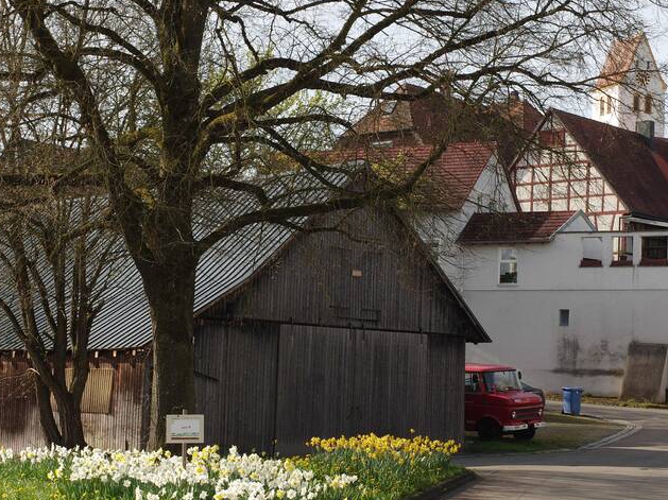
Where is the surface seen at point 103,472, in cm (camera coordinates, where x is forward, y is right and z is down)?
(1412, -264, 255)

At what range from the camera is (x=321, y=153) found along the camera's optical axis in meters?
16.7

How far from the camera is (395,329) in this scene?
2954 cm

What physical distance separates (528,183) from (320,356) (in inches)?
1290

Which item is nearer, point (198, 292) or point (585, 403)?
point (198, 292)

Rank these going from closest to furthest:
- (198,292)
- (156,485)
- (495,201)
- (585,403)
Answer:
(156,485) → (495,201) → (198,292) → (585,403)

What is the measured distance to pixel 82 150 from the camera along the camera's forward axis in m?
16.7

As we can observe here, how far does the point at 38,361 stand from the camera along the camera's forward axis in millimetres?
22456

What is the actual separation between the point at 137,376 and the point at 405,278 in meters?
6.42

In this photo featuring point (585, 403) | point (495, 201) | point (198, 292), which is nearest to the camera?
point (495, 201)

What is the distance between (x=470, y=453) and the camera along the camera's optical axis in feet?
99.8

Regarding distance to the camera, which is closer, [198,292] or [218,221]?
[218,221]

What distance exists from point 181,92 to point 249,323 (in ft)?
34.5

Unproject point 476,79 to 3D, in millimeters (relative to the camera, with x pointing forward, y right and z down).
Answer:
(15254, 1782, -2141)

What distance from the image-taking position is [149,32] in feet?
53.9

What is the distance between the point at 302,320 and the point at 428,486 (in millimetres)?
9061

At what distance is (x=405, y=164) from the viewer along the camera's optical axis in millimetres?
16557

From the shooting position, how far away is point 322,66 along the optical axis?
50.2 feet

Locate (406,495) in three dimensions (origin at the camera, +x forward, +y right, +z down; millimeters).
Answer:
(17170, 1011, 3432)

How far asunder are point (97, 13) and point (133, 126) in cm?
175

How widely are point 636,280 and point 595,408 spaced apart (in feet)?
20.8

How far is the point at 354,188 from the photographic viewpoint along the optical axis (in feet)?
58.5

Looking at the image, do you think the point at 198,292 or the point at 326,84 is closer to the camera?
the point at 326,84
